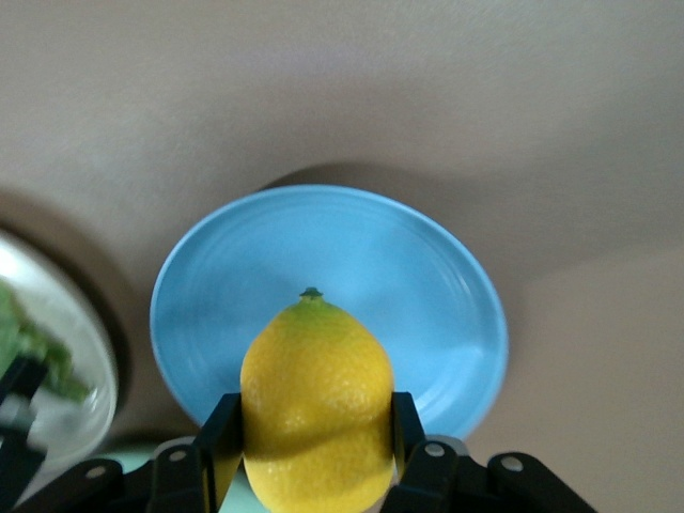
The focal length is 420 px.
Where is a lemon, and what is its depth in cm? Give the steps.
Pixel: (316, 401)
Endpoints: (242, 401), (390, 401)
Apparent size = 390 - 242 = 148 px
Physical size ≈ 5.3 cm
Distance from the camera = focal length × physical size / apparent size = 420 × 5.3 / 148 = 15.0 cm
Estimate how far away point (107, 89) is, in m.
0.21
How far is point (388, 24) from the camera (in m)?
0.19
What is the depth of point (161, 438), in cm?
32.4
